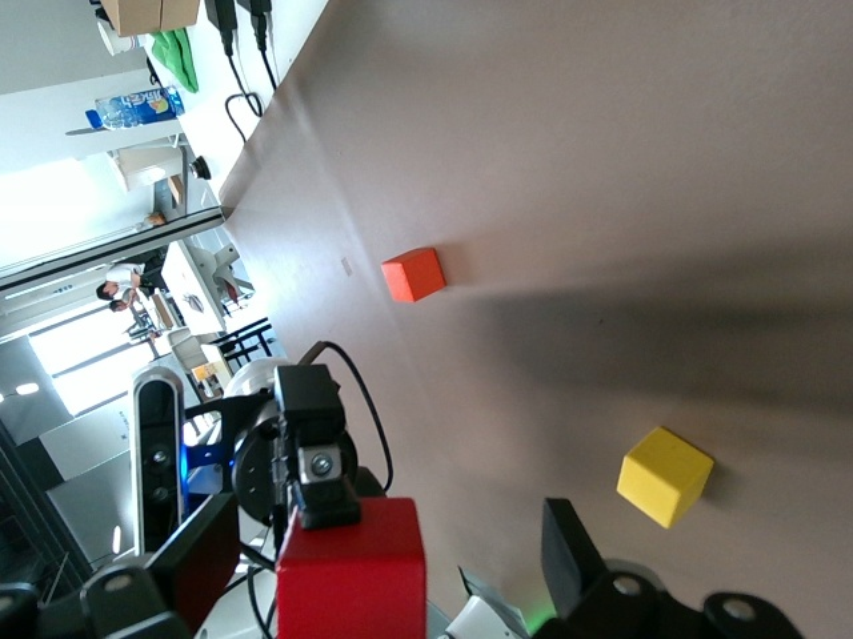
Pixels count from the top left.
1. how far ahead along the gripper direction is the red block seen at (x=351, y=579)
about 2.4cm
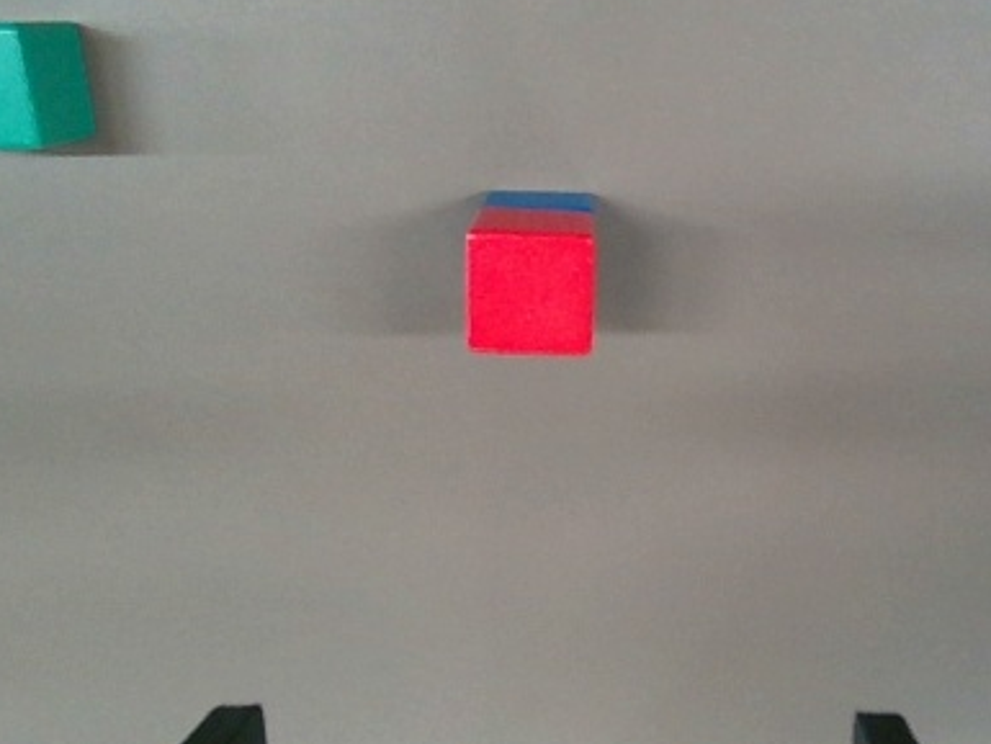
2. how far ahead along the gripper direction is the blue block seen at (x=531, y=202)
about 29.4cm
